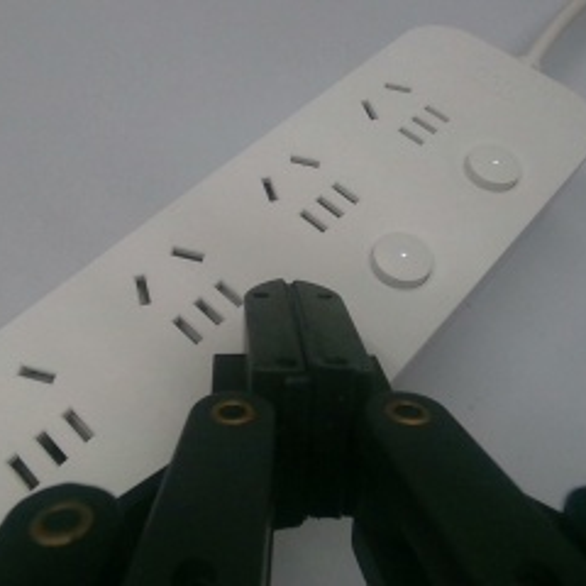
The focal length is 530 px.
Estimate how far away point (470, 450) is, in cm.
6.1
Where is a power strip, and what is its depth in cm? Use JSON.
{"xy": [377, 201], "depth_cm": 13.4}
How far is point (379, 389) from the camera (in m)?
0.077
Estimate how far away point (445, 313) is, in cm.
11.9
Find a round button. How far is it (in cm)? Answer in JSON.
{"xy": [401, 257], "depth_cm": 12.4}
